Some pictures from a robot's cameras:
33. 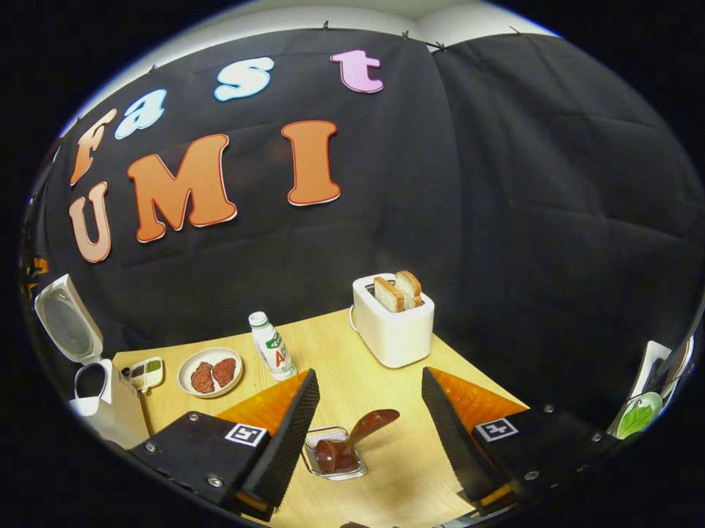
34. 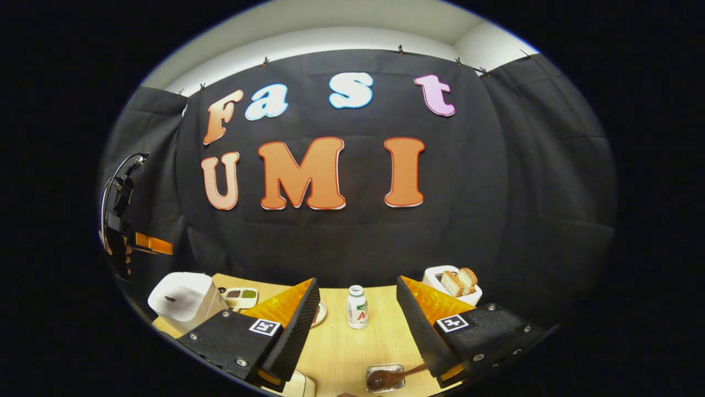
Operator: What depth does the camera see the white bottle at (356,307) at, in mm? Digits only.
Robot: 387
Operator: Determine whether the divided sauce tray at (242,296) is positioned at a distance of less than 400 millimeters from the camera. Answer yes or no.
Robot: No
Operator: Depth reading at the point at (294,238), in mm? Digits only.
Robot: 720
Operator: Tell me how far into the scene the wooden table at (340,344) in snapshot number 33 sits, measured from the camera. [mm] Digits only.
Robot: 572
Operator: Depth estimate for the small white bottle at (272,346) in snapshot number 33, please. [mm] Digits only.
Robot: 421
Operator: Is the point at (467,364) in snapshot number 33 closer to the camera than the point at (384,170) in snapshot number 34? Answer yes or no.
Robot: Yes
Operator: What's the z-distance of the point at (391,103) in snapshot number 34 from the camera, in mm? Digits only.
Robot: 637
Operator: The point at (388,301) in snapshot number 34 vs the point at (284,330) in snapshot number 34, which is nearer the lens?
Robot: point at (284,330) in snapshot number 34
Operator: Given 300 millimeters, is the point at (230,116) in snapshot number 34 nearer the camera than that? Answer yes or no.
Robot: No
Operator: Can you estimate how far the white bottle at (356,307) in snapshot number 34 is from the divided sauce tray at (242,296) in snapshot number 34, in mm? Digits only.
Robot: 505
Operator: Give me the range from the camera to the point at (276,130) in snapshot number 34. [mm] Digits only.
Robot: 641
